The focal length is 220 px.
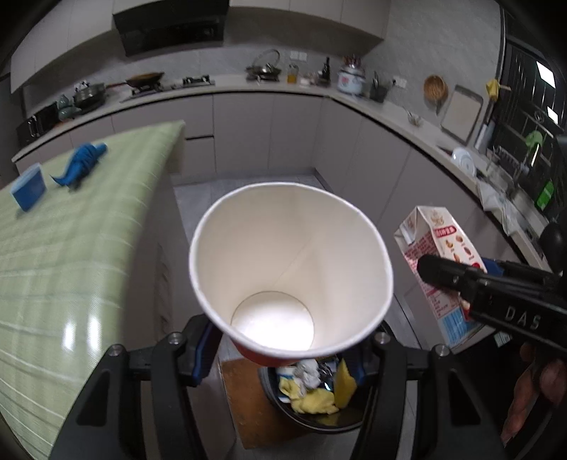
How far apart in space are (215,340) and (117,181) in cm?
26.2

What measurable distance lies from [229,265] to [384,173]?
1197mm

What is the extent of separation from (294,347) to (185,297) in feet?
1.504

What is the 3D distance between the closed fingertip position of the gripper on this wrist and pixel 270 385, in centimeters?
21.3

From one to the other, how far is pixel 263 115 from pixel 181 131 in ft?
3.961

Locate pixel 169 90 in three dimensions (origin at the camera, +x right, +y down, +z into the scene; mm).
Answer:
(-755, -1072, 1115)

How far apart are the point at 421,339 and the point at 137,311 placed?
4.158 ft

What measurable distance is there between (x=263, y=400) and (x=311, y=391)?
0.138 m

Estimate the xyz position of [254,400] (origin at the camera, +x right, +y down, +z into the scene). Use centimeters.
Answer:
(-5.4, 38.6, 41.9)

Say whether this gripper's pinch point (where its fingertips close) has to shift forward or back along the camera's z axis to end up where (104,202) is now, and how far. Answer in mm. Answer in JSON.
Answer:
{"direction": "forward", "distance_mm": 65}

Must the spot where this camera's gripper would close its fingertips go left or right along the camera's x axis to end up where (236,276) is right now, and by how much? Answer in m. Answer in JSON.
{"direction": "left", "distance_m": 0.021}

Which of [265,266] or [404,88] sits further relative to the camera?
[404,88]

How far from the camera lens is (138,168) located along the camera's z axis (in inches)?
9.84

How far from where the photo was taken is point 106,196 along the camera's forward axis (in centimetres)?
20.3

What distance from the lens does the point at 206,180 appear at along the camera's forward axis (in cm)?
171.2

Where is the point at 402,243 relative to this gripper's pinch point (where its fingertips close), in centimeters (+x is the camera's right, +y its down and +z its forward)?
(10.1, -3.3, 2.2)

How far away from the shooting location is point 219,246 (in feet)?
0.294

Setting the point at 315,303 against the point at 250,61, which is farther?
the point at 250,61

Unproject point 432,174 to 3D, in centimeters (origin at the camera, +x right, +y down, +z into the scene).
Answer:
(68.4, -29.4, 74.0)

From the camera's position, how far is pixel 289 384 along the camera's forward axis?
0.377m

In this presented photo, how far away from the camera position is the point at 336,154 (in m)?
1.475

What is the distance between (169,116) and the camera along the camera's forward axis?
1.197 metres

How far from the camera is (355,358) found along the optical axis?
0.237ft

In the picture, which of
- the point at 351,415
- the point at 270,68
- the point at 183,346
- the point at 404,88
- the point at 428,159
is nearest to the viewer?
the point at 183,346

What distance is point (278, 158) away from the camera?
172.5 centimetres

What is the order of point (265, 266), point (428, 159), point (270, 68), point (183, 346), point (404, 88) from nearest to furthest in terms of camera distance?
point (183, 346), point (265, 266), point (428, 159), point (404, 88), point (270, 68)
